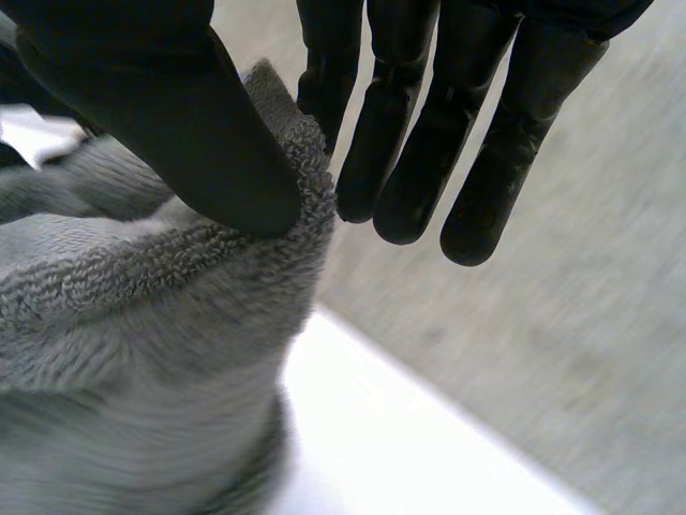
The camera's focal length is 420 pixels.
1. What is the depth value of the point at (351, 255) (inches)? Digits only.
27.1
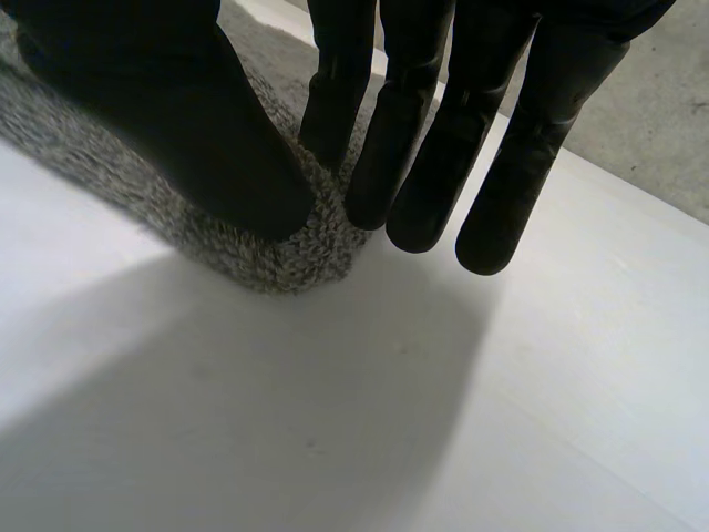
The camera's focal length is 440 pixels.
2. What is the depth value of the point at (678, 124) (inches)? Digits only.
20.3
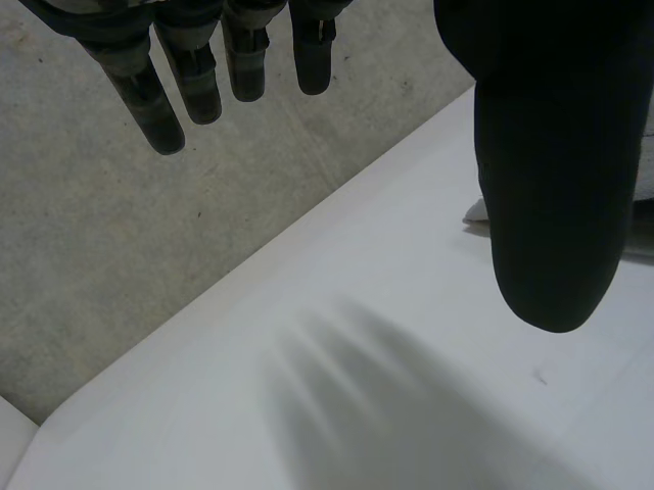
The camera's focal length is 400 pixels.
3. What is the depth value of the point at (430, 52) (inches)? Digits only.
28.2
